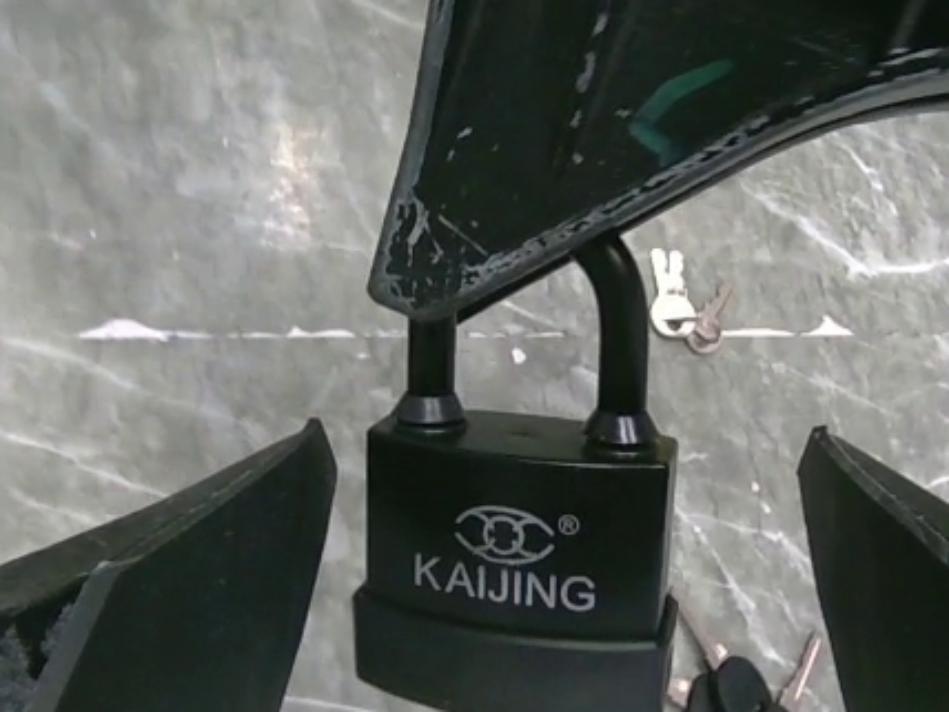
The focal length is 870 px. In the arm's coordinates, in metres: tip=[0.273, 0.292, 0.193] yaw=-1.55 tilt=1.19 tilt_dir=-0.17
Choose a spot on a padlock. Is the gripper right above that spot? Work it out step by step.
Padlock: at (515, 604)
Where the gripper would land: (561, 458)
Gap right in the image ≈ -0.006 m
Gap up in the image ≈ -0.024 m
Image right, in the arm's axes = (cos(yaw), sin(yaw)) = (cos(-1.55), sin(-1.55)) = (0.021, -1.000)
Image up, in the arm's axes = (-sin(yaw), cos(yaw)) = (1.000, 0.021)
Move = gap right × image right + gap up × image up = -0.006 × (0.021, -1.000) + (-0.024) × (1.000, 0.021) = (-0.024, 0.005) m
New position = tip + move = (0.273, 0.292) + (-0.024, 0.005) = (0.249, 0.297) m
Length of the move = √((-0.024)² + 0.005²) = 0.025 m
Lined up (within 0.02 m)? 0.025 ≥ 0.02, so no
